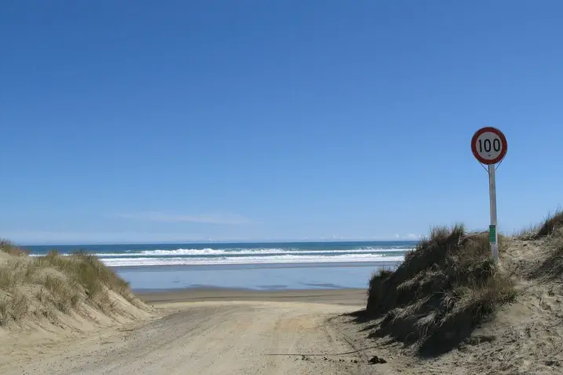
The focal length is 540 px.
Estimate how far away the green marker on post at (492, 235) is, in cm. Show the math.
Opposite edges: (492, 224), (492, 243)
Physical size ≈ 33.0 cm
Apparent size = 243 − 224 = 19 px
Distance = focal length × physical size ÷ apparent size = 540 × 33.0 ÷ 19 = 937.9 cm
